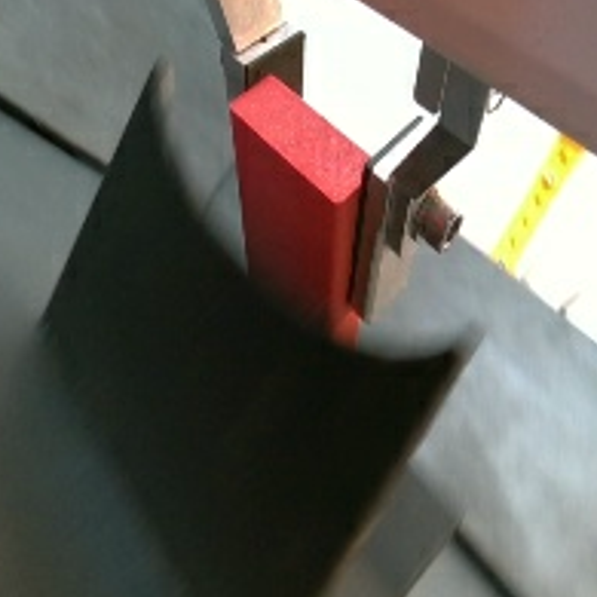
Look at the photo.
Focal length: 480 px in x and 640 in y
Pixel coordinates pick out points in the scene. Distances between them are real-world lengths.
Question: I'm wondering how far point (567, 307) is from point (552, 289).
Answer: Approx. 21 mm.

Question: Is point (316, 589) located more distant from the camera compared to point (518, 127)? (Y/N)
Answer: N.

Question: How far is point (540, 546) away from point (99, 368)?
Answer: Approx. 268 mm.

